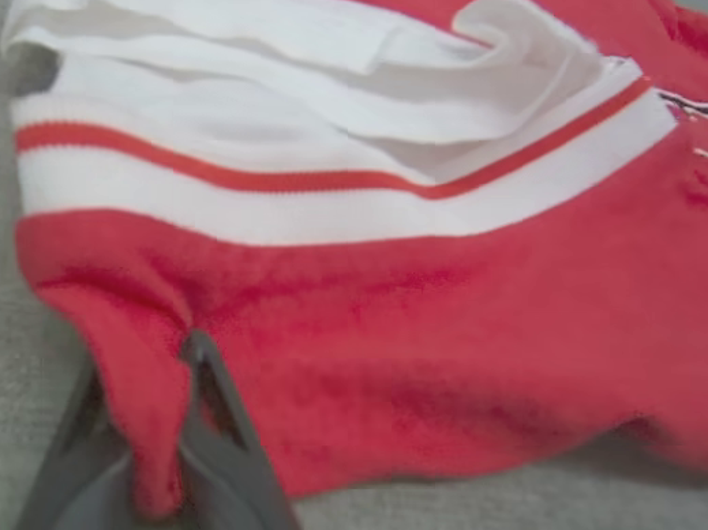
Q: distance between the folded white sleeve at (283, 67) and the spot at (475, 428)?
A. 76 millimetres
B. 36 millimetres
A
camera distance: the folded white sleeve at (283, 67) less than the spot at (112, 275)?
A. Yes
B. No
B
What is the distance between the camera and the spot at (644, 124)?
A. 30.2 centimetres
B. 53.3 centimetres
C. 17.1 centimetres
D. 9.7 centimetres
C
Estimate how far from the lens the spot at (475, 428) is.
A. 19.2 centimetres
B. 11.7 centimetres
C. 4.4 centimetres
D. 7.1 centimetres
B
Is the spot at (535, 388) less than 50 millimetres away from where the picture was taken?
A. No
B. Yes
A
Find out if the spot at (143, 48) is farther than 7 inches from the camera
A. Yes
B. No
B
